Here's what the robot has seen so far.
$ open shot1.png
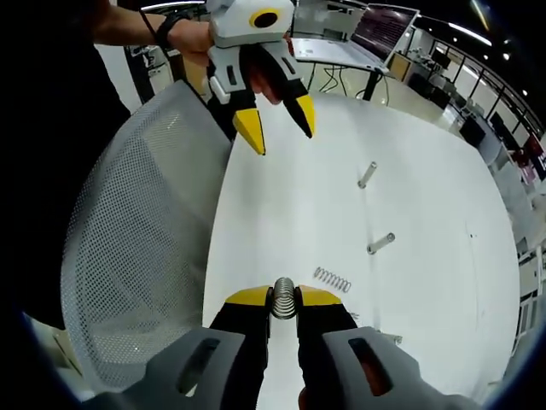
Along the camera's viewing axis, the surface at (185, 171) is 27 cm out.
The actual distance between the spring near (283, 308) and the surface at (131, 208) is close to 23 cm.
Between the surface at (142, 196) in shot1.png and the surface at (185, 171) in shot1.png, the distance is 9 cm.
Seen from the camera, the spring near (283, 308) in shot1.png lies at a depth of 10 cm.
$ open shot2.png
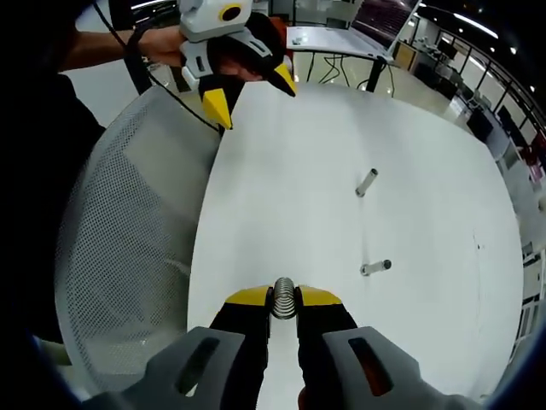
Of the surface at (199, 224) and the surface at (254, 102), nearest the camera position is the surface at (199, 224).
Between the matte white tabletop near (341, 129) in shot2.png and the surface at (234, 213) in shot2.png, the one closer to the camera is the surface at (234, 213) in shot2.png.
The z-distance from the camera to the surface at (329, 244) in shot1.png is 25 cm.
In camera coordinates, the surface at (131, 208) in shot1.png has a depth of 18 cm.
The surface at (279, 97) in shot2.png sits 38 cm from the camera.
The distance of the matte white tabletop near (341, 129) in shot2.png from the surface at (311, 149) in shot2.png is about 10 cm.
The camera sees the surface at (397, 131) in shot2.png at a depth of 35 cm.
